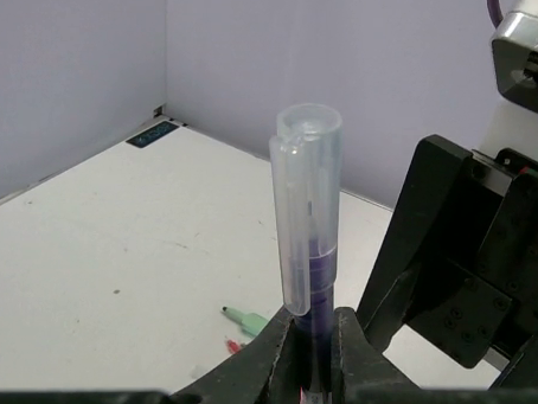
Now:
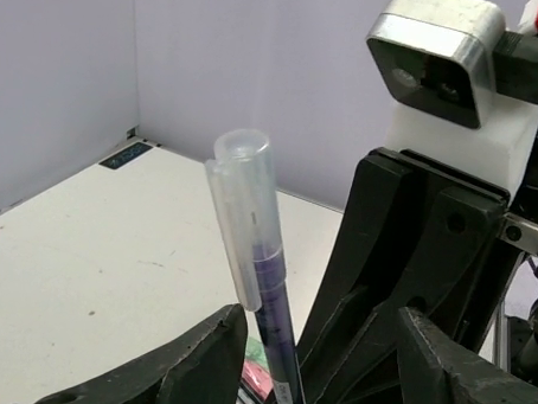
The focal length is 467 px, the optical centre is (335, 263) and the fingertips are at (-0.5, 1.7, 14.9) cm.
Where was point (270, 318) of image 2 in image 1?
[314, 322]
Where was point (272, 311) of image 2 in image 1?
[317, 315]
